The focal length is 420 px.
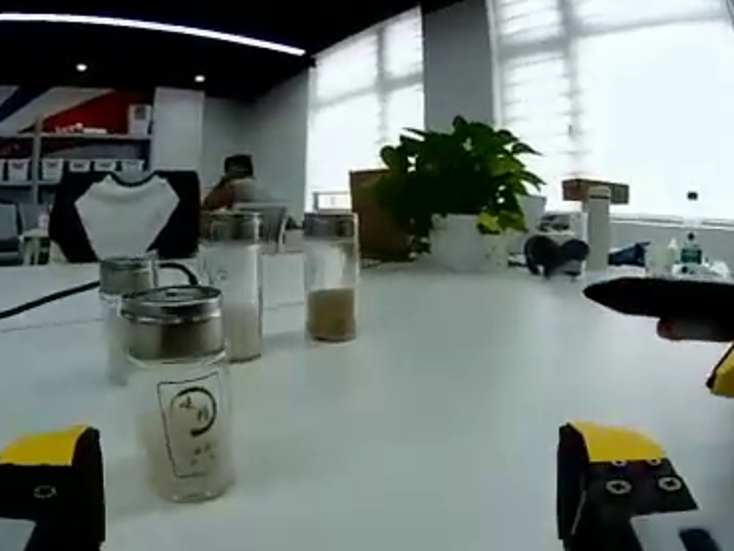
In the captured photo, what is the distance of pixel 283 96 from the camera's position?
14.932ft

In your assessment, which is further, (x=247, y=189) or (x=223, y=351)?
(x=247, y=189)

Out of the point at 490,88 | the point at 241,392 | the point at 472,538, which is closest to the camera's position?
the point at 472,538

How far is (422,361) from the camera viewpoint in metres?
0.34

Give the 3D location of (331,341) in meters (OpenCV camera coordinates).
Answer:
(-0.033, 0.062, 0.390)

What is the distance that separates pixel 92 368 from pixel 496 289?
0.62 metres

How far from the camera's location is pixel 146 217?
1.02 meters

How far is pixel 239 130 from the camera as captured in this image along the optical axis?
5.08 metres

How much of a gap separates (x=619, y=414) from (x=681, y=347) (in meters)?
0.20

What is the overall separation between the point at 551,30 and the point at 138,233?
2.57 meters

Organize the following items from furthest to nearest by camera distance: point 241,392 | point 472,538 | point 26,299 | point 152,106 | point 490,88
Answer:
point 152,106 > point 490,88 > point 26,299 > point 241,392 > point 472,538

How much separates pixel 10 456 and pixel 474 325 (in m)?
0.45

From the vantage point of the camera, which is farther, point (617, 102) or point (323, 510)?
point (617, 102)

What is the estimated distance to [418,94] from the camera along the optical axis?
3.06 metres

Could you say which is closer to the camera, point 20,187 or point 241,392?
point 241,392

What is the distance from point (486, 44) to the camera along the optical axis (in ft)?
8.12

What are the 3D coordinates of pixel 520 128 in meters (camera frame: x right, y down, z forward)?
(0.999, -0.925, 2.442)

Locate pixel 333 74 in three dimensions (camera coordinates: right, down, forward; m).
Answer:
(-0.315, -2.009, 3.840)

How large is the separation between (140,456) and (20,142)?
5.14 meters

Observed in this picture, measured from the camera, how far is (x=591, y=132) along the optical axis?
208.8 cm

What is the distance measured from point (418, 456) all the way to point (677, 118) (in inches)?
94.55

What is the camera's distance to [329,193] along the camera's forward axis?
158.96 inches

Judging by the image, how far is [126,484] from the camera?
148mm
